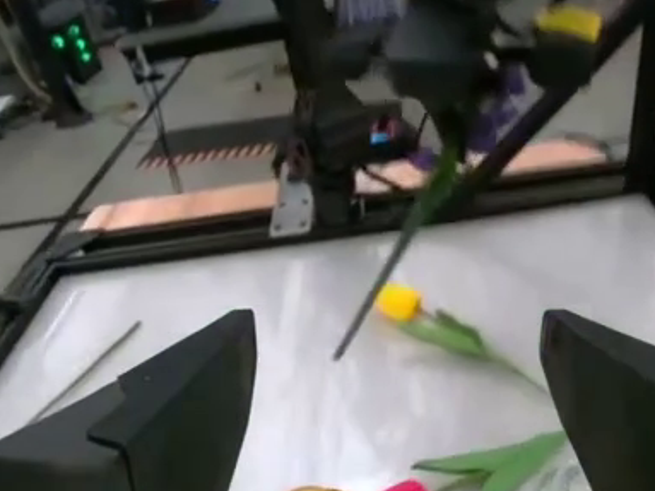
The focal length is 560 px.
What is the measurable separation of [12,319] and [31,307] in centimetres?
2.4

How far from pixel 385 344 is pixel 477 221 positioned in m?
0.215

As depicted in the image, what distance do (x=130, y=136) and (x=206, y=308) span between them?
3.046 meters

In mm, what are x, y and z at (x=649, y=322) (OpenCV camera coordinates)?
(282, 68, 472)

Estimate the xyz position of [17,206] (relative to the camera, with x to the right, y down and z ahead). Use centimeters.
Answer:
(-158.7, -20.1, 289.7)

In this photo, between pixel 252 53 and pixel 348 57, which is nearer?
pixel 348 57

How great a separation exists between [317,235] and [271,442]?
279 mm

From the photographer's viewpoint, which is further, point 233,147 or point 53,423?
point 233,147

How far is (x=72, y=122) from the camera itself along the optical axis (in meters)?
3.808

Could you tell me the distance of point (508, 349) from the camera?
0.481m

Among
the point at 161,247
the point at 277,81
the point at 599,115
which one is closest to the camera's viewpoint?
the point at 161,247

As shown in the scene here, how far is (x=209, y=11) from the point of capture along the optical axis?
1.194 metres

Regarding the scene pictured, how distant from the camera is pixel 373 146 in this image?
0.619 m

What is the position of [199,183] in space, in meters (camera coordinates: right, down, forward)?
(-0.617, -0.297, 2.709)

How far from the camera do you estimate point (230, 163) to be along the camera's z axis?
283.3 cm

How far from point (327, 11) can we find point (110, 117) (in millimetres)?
3605

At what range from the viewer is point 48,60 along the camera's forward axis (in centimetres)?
365.6

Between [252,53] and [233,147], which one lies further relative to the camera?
[252,53]

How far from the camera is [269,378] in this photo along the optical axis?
0.511 metres

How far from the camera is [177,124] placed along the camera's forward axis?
3.427 metres

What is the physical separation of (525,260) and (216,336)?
1.733 feet

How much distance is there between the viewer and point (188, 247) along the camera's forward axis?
695 millimetres

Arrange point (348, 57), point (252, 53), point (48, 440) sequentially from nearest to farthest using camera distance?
1. point (48, 440)
2. point (348, 57)
3. point (252, 53)
